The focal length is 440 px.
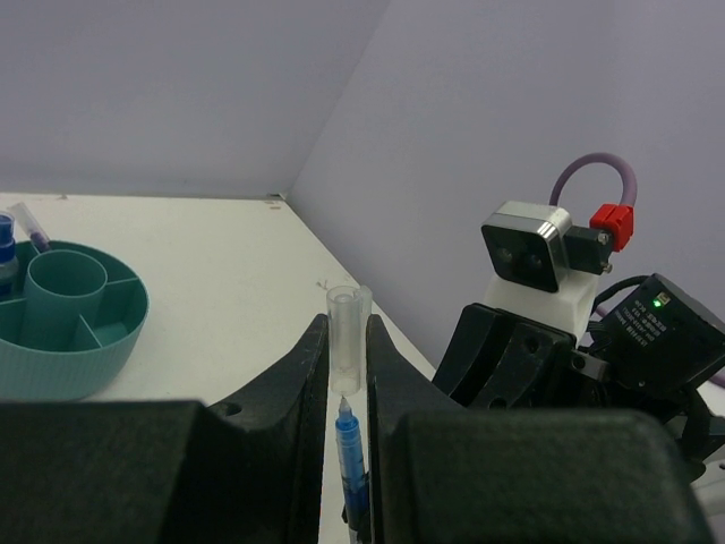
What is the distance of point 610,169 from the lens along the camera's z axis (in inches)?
26.41

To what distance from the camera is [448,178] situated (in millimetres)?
823

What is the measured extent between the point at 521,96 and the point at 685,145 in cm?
25.4

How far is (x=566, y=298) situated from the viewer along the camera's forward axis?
0.225 meters

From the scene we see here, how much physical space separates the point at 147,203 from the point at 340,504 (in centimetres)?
55.9

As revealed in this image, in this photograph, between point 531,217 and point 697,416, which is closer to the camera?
point 531,217

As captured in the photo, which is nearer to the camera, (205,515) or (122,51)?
(205,515)

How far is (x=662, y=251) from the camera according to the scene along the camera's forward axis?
2.098 ft

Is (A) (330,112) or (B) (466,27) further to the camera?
(A) (330,112)

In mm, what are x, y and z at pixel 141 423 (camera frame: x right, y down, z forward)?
(-18, 11, 34)

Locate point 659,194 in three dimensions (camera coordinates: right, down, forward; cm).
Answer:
(42.2, -11.8, 63.5)

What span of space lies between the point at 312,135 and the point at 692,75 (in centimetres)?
68.0

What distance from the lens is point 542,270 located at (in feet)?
0.736

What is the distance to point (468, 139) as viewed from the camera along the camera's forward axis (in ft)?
2.603

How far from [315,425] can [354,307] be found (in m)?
0.055

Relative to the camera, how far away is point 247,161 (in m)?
0.897

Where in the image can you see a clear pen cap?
(348, 341)

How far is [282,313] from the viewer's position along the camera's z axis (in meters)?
0.705
